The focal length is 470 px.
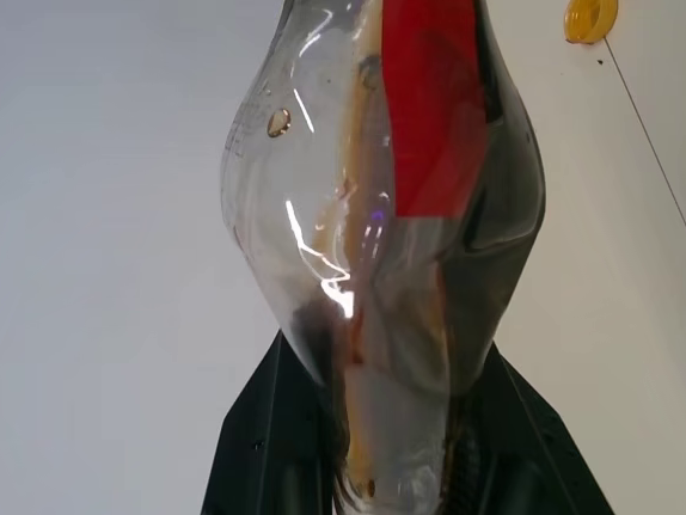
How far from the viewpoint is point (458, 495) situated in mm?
68

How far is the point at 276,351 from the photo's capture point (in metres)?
0.073

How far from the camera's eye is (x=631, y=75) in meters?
0.265

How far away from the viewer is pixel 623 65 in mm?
271

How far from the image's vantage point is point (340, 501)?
0.068 metres

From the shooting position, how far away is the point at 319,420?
6.5 cm

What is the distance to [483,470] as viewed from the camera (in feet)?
0.215

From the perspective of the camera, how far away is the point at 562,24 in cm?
31.2

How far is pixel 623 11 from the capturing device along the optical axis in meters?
0.268

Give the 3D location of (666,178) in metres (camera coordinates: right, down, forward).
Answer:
(0.166, -0.041, 0.247)
